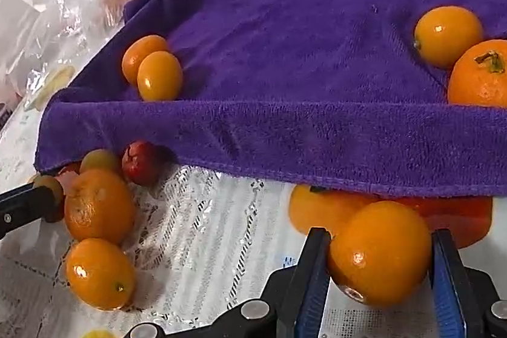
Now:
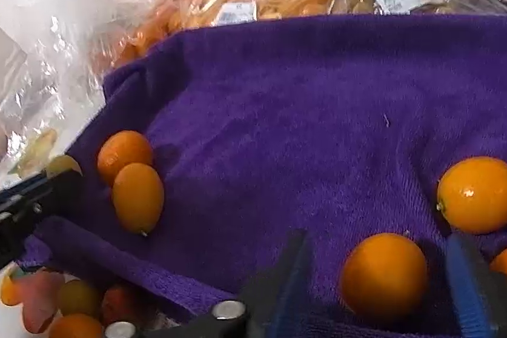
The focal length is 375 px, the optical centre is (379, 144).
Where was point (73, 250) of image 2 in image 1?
[99, 122]
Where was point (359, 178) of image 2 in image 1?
[352, 43]
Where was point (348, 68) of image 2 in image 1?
out of view
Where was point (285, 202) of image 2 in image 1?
[290, 66]
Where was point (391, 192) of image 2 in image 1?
[378, 49]
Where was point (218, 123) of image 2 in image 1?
[230, 27]
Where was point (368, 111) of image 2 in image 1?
[359, 4]
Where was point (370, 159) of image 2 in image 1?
[361, 31]
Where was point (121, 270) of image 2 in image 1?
[146, 116]
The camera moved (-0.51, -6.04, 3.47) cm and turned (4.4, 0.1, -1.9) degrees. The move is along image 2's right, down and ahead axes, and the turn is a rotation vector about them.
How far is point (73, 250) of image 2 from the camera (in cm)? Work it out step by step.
In image 1: (99, 122)
Lens distortion: too large to triangulate
Depth by eye: about 14.1 cm
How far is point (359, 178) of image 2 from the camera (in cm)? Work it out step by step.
In image 1: (352, 43)
Lens distortion: small
Without the rotation = (352, 43) rotated by (-4.4, -0.1, 1.9) degrees = (355, 72)
Shift in y = 72 - 178 = -106 px
Pixels from centre = 72 - 144 = -72 px
Depth = (focal length * move down - pixels from centre * move ahead) / shift = (375 * (-6.04) - (-72) * 3.47) / (-106) = (-2265 - (-249.84)) / (-106) = -2015.16 / (-106) = 19.0 cm
